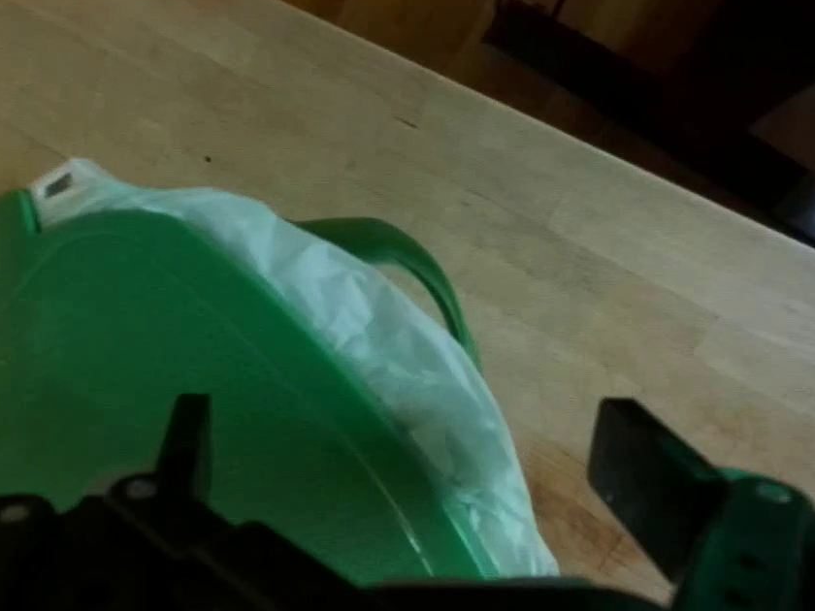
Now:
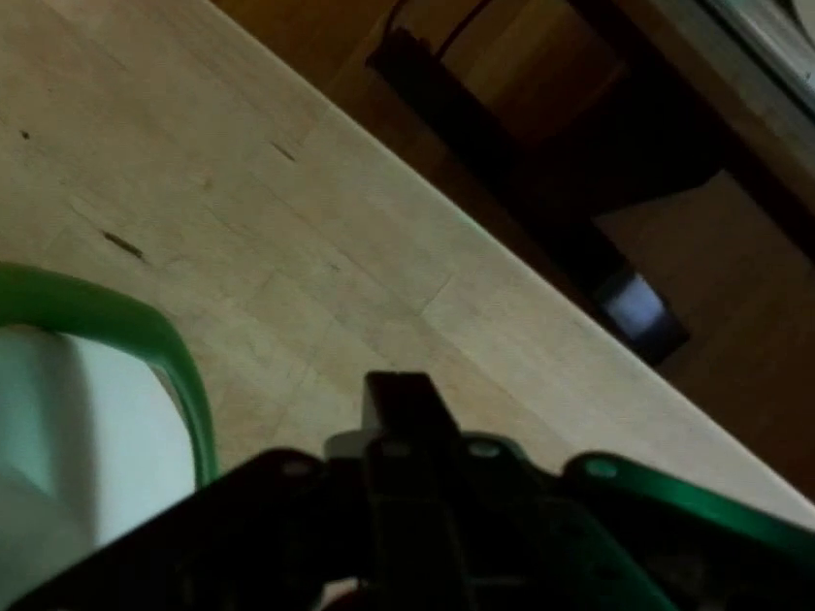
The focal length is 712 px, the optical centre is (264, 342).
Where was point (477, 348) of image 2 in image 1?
[602, 244]
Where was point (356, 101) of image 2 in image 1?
[480, 79]
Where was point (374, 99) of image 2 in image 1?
[497, 73]
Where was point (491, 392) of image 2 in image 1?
[622, 278]
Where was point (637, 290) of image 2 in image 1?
out of view
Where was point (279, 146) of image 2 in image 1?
[402, 119]
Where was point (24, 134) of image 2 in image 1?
[207, 158]
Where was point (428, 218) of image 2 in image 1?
[536, 146]
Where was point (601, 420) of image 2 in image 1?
[729, 282]
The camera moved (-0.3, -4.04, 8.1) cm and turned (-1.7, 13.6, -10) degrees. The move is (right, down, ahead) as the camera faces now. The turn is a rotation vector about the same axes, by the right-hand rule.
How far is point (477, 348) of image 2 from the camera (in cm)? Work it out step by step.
In image 1: (602, 244)
Lens distortion: small
Corrected for the turn = (602, 244) rotated by (1.7, -13.6, 10) degrees = (426, 273)
Disparity in y = 273 - 348 = -75 px
Pixels from centre = 273 - 342 = -69 px
Depth = (focal length * move down - pixels from centre * move ahead) / disparity = (712 * (-4.04) - (-69) * 8.1) / (-75) = (-2876.48 - (-558.9)) / (-75) = -2317.58 / (-75) = 30.9 cm
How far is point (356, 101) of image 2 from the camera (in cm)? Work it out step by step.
In image 1: (480, 79)
Lens distortion: small
Corrected for the turn = (480, 79) rotated by (1.7, -13.6, 10) degrees = (349, 94)
Disparity in x = 349 - 356 = -7 px, too small to triangulate
Estimated depth: about 118.8 cm
